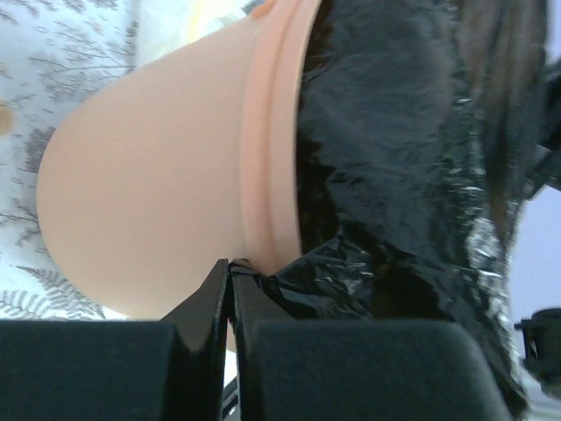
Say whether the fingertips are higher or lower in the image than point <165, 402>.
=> The fingertips are higher in the image.
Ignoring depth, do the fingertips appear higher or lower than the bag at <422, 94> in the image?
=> In the image, the fingertips appear lower than the bag at <422, 94>.
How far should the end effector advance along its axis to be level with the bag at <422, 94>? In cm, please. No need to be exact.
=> Around 3 cm forward.
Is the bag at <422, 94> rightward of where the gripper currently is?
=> yep
